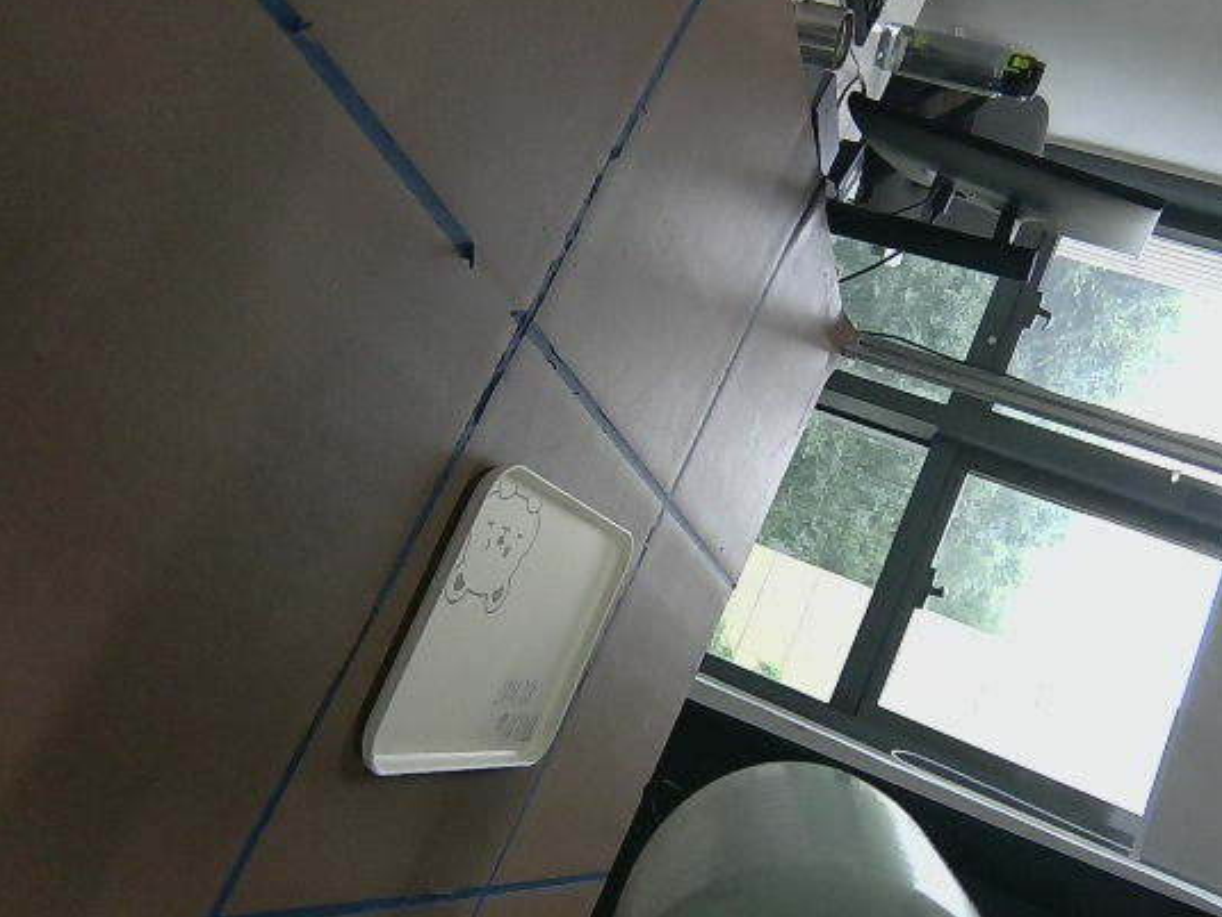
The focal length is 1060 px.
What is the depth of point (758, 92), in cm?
92.0
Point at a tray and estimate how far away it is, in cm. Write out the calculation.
Position in the image: (500, 642)
Edges: (443, 770), (566, 493)
Apparent size = √((566 - 443)² + (770 - 493)²) = 303 px
Actual size ≈ 22.4 cm
Distance from the camera = focal length × actual size / apparent size = 1060 × 22.4 / 303 = 78.4 cm
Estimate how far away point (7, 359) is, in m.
0.366
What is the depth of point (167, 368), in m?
0.432
